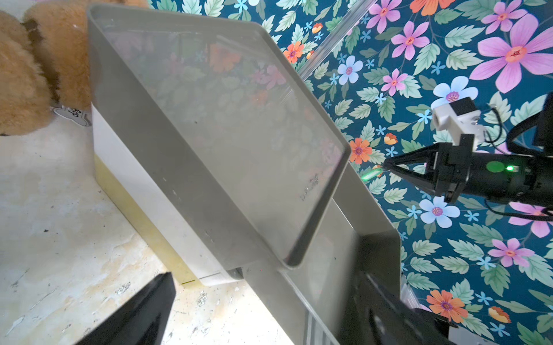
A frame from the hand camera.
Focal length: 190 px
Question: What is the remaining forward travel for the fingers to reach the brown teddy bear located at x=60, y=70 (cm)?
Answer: Looks like 18.2 centimeters.

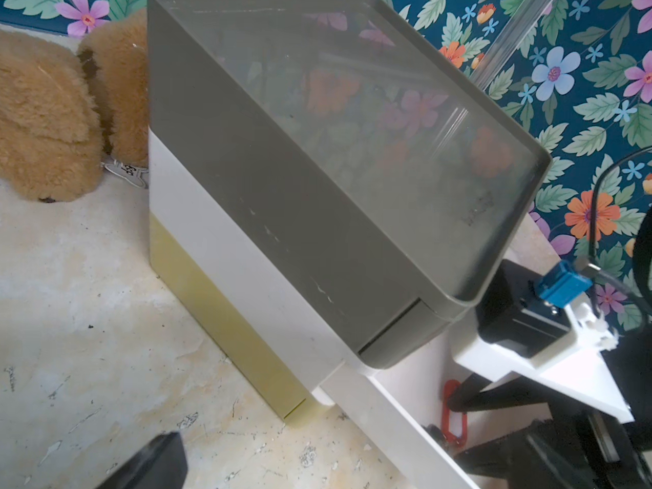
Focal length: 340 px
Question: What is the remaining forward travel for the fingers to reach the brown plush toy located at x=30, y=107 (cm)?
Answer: Looks like 18.5 centimeters.

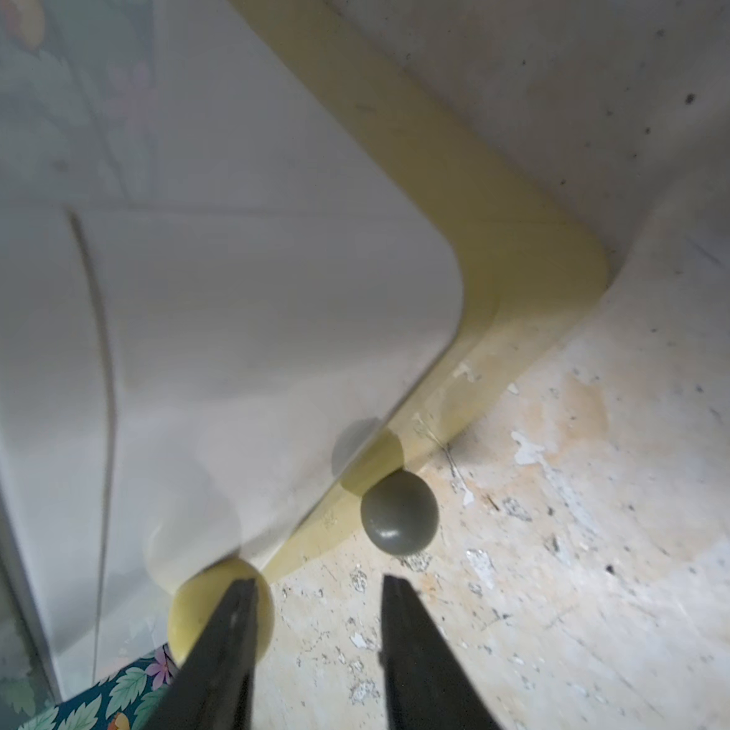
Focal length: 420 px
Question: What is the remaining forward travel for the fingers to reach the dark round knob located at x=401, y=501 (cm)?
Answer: Looks like 4.9 centimeters.

